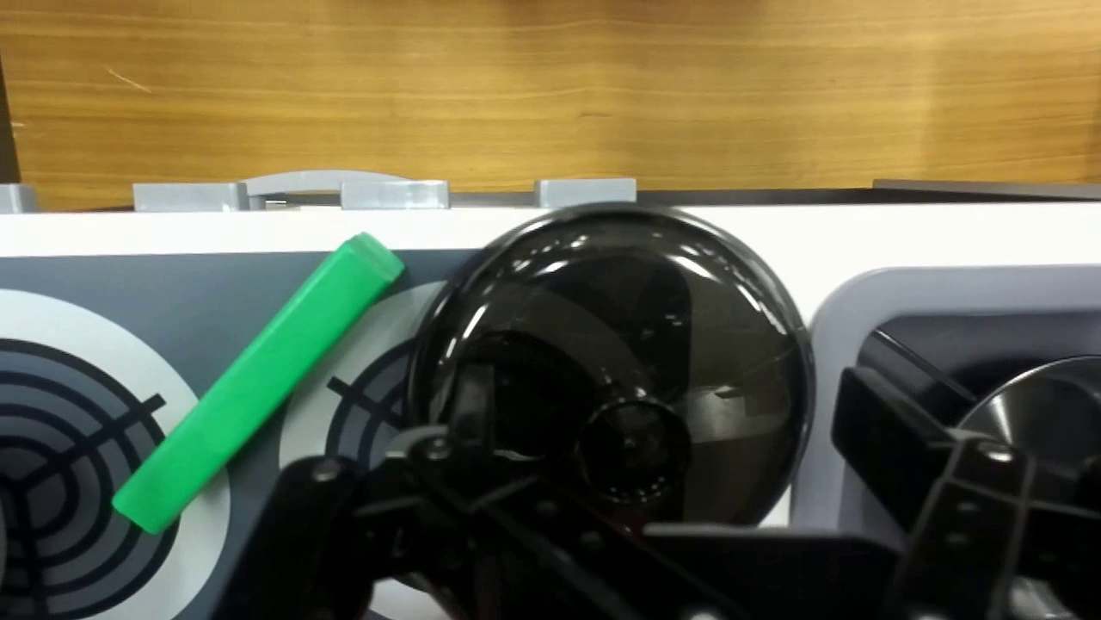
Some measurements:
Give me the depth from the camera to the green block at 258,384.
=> Around 0.162 m.
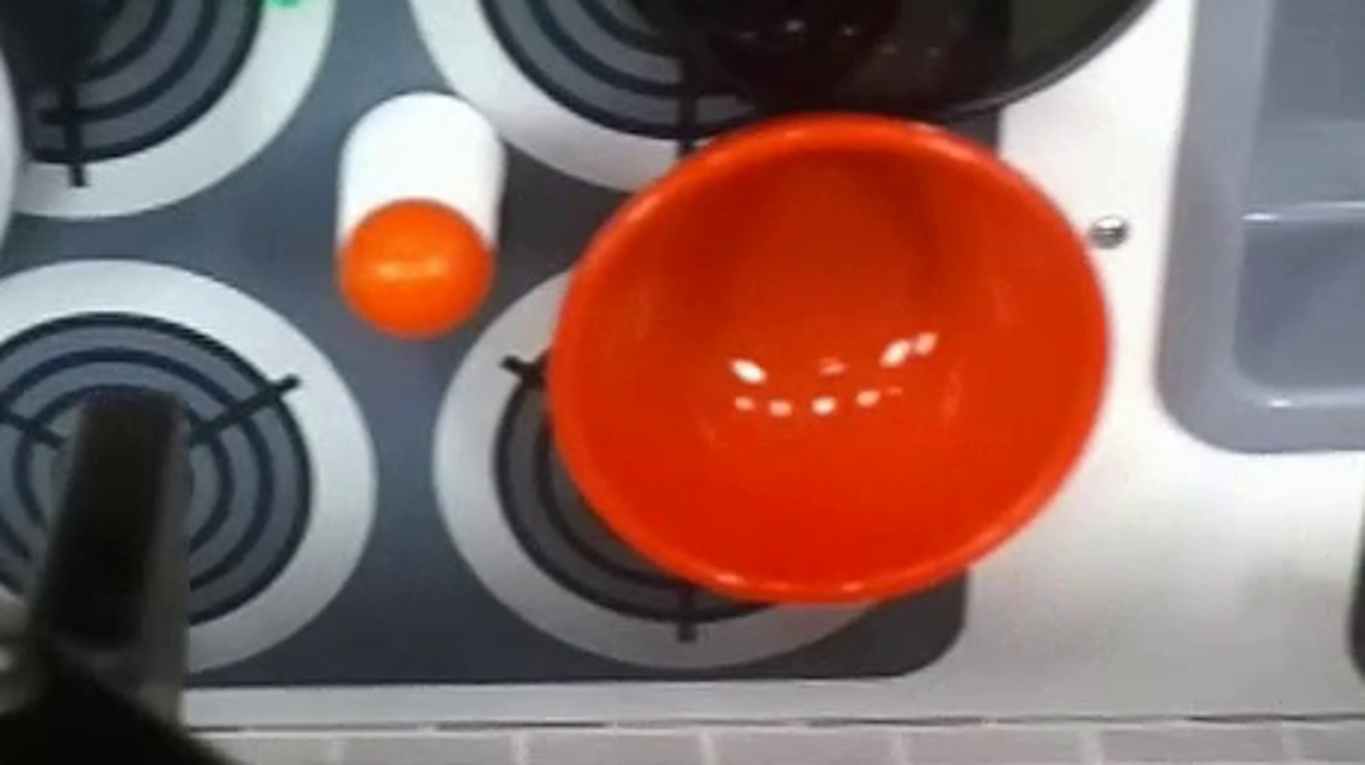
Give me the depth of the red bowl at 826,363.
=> Around 0.463 m.
